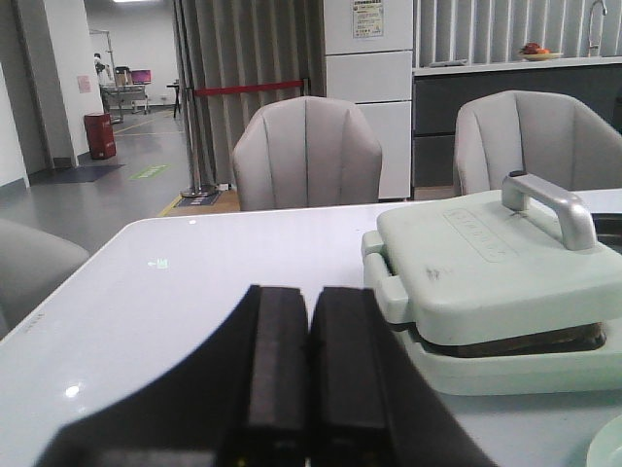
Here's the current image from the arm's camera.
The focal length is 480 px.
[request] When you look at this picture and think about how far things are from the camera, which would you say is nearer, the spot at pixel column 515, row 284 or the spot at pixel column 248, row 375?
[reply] the spot at pixel column 248, row 375
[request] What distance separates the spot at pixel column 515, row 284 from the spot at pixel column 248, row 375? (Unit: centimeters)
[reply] 32.1 centimeters
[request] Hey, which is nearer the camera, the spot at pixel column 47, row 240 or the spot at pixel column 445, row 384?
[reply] the spot at pixel column 445, row 384
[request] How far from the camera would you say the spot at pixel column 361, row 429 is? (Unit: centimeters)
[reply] 6.9 centimeters
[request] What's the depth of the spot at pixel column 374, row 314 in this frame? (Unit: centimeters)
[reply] 10.1 centimeters
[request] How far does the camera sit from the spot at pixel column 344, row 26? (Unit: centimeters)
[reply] 312.4 centimeters
